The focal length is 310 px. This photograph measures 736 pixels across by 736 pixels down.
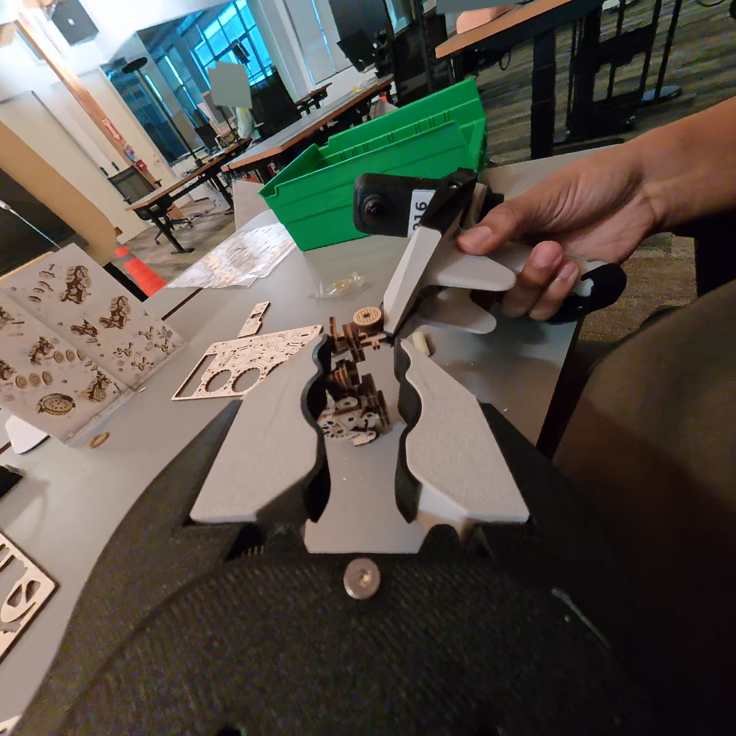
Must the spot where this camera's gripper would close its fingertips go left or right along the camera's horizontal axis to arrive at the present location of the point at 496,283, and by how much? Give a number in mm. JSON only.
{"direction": "right", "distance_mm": 66}

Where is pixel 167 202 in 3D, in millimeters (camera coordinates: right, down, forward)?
(-2487, -2058, 3834)

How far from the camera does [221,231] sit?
13.115ft

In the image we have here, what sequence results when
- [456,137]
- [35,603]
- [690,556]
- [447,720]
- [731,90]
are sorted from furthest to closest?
1. [731,90]
2. [456,137]
3. [35,603]
4. [690,556]
5. [447,720]

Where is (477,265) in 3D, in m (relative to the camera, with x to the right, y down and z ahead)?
(0.059, -0.056, 0.167)

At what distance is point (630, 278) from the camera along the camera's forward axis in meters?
1.150

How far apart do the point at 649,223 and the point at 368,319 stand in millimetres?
189

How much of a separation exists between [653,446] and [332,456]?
17.1cm

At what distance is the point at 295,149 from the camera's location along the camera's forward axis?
2.217m

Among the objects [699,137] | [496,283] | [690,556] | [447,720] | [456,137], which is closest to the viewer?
[447,720]

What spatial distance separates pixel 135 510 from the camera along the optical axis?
0.210ft

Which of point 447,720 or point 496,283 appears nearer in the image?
point 447,720

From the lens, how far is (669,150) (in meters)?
0.179

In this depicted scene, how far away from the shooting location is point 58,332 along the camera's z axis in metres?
0.352

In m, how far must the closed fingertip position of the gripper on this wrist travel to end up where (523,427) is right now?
0.110

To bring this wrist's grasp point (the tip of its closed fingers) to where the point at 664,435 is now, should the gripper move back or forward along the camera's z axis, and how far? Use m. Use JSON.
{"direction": "back", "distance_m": 0.032}

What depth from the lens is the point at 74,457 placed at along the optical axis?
33.8cm

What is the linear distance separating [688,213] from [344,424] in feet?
0.817

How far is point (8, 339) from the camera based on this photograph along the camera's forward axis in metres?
0.320

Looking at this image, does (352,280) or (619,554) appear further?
(352,280)

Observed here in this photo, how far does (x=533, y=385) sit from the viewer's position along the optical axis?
0.201m

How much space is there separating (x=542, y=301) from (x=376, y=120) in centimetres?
48.2

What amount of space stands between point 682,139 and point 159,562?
0.993ft

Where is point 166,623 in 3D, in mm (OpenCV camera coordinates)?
(-29, 37, 45)

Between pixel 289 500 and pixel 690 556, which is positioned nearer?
pixel 289 500

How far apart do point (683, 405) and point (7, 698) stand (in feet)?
1.292

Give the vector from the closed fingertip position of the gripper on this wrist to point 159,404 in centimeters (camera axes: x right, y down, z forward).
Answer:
(-23.6, 5.6, 19.7)
